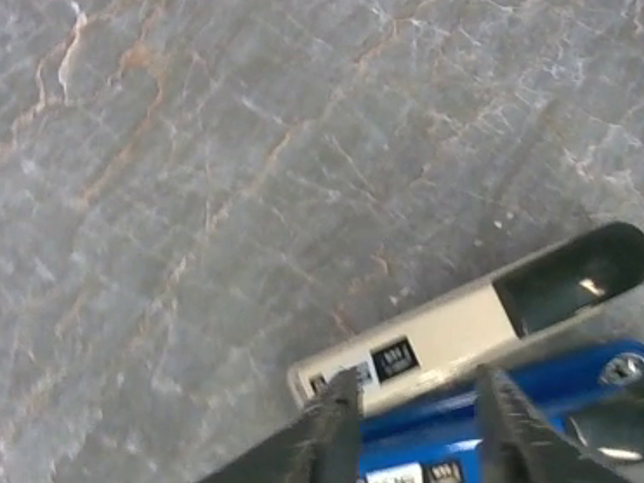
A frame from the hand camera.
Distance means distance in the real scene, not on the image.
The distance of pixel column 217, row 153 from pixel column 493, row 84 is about 13.3 centimetres.
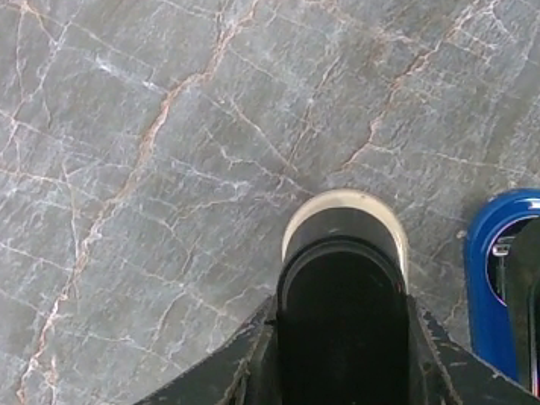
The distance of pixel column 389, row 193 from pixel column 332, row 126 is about 2.6 centimetres.
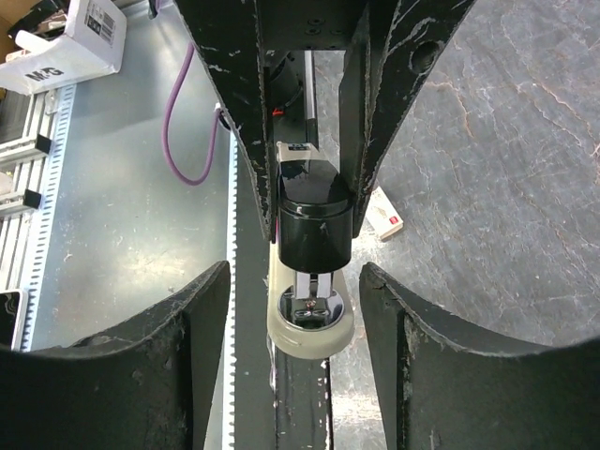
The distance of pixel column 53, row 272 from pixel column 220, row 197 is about 31.1 centimetres.
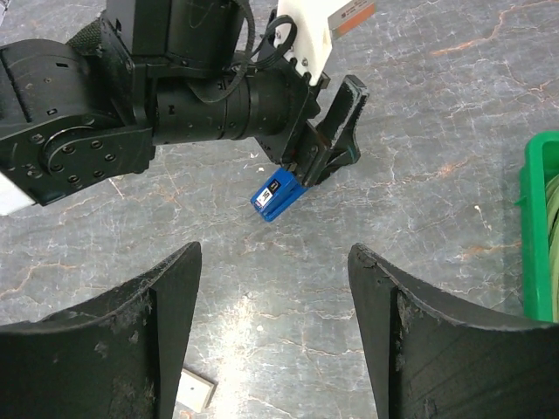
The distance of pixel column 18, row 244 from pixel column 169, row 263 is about 53.9 centimetres.
